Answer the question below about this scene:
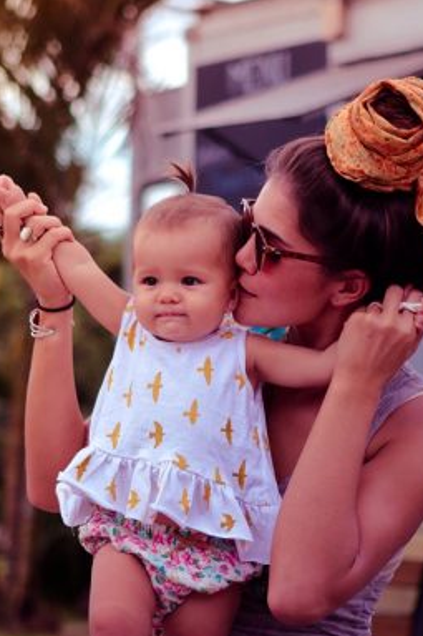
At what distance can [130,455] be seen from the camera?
2224 mm

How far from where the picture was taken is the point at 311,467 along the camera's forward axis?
81.8 inches

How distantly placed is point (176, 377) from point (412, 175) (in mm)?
405

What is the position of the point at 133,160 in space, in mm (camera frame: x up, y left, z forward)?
(798, 395, 8611)

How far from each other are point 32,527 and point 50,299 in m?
7.37

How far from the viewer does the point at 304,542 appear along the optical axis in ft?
6.77

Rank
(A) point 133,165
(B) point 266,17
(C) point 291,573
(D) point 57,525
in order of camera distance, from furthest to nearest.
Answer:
(D) point 57,525 → (A) point 133,165 → (B) point 266,17 → (C) point 291,573

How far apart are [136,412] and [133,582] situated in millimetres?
222

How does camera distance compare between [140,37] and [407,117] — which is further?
[140,37]

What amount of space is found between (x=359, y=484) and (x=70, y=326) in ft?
1.61

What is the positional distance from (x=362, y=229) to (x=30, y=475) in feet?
1.95

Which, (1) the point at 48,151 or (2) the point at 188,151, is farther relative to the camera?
(1) the point at 48,151

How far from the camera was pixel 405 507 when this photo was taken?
7.07 ft

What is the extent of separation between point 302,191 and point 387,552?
486mm

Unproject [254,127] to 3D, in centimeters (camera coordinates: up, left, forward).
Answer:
(77, -17, 687)

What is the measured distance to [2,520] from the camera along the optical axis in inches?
410

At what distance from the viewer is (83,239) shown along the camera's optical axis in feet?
32.1

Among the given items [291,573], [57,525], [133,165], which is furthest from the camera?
[57,525]

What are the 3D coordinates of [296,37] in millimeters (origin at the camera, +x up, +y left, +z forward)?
(1168, -352, 7090)

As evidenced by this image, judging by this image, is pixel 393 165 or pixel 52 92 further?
pixel 52 92

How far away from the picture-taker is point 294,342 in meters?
2.39

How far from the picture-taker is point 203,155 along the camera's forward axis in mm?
7267

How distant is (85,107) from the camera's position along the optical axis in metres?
9.26
